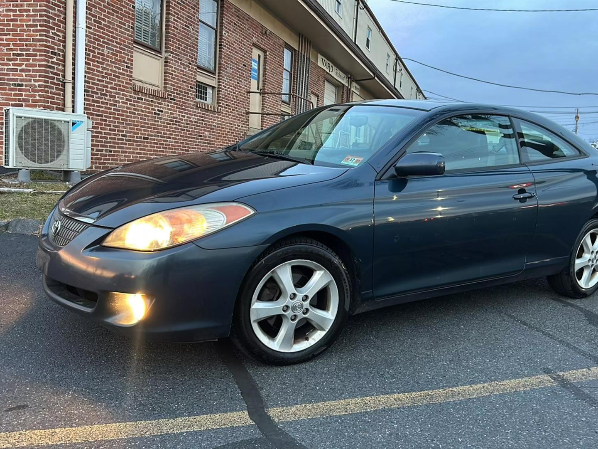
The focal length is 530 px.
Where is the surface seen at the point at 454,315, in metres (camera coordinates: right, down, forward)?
(1.14, 0.67, 3.81)

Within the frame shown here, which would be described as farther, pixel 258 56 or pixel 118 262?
pixel 258 56

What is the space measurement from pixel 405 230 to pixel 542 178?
4.68 ft

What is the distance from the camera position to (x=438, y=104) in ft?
12.4

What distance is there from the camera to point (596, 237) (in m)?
4.27

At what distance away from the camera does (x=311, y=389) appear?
2684 mm

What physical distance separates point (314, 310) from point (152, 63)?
28.9 feet

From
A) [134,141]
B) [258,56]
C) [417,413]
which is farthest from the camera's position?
[258,56]

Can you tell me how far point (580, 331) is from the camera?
3.57 meters

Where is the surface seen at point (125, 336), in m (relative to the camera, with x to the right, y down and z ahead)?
(-0.89, 0.57, 2.79)

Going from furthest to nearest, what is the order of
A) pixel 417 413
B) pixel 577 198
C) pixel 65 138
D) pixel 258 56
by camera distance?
pixel 258 56
pixel 65 138
pixel 577 198
pixel 417 413

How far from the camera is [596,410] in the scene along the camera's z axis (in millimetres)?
2510

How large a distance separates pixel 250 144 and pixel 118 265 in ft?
6.18

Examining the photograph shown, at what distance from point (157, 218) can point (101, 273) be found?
1.17ft

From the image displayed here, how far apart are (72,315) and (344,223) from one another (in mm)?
1866

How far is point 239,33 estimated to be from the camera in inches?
507

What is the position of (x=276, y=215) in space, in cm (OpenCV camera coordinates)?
(-11, -5, 272)

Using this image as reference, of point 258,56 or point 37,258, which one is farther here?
point 258,56

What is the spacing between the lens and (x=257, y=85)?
47.5 feet

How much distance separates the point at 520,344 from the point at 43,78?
25.6 ft

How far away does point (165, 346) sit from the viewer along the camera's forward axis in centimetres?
310

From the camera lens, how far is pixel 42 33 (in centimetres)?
817
